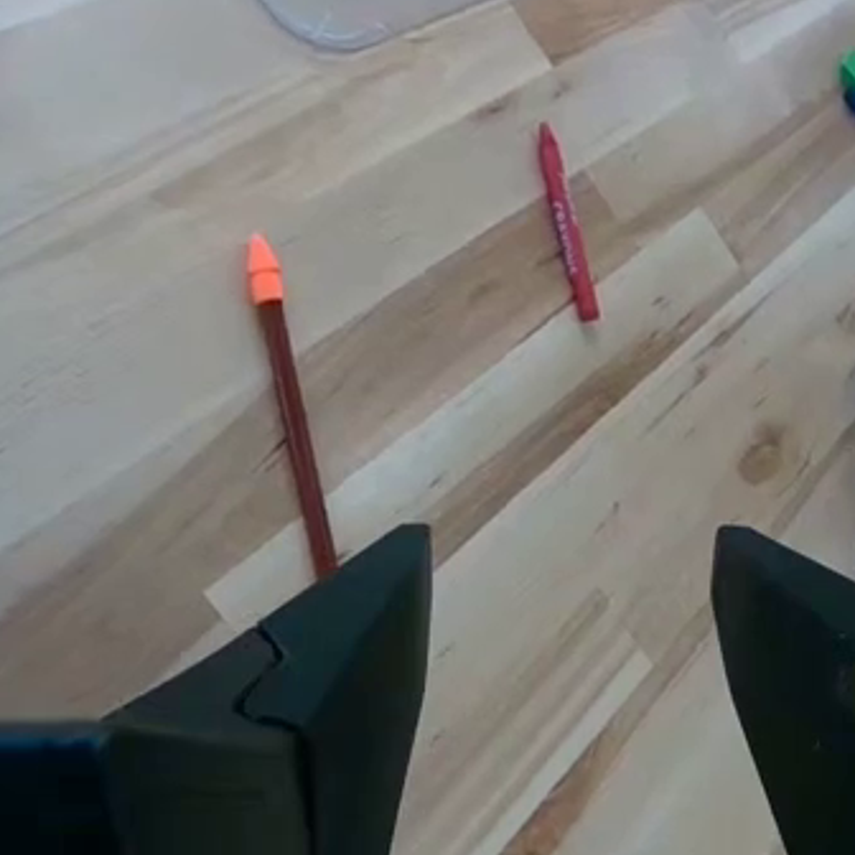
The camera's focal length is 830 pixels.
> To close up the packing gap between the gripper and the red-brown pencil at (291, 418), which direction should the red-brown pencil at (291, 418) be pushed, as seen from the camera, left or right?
Right
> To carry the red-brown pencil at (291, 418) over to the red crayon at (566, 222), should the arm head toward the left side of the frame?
No
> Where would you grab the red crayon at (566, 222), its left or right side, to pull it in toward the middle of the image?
Left
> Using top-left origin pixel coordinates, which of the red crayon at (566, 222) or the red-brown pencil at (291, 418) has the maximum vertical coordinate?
The red-brown pencil
